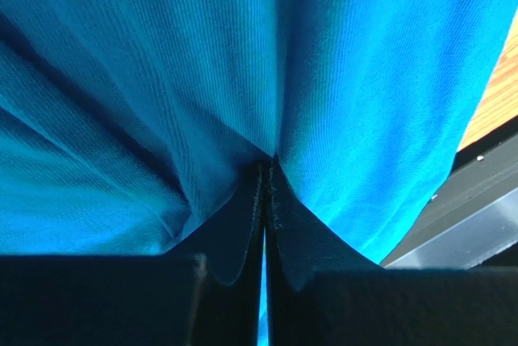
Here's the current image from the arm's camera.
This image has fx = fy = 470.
The off-center distance of the blue cloth at (108, 21) from the gripper centerline is 3 cm left.
